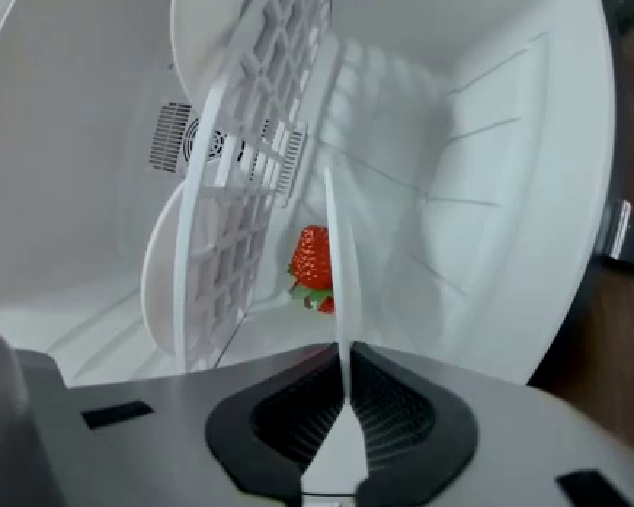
How far is point (227, 180) from where the picture was taken? Use a full sentence.
Answer:
Seen from the camera, point (227, 180) lies at a depth of 12.6 cm.
So how far away from us is point (386, 294) in this picture? Use a full sentence.
Answer:
Point (386, 294) lies at roughly 26.9 cm from the camera.
distance camera point (390, 372)
Use a full sentence.
Answer:
Along the camera's viewing axis, point (390, 372) is 7.6 cm out.
Is the distance from the camera to point (202, 318) greater than the distance to point (192, 172)? Answer yes or no.
Answer:
Yes
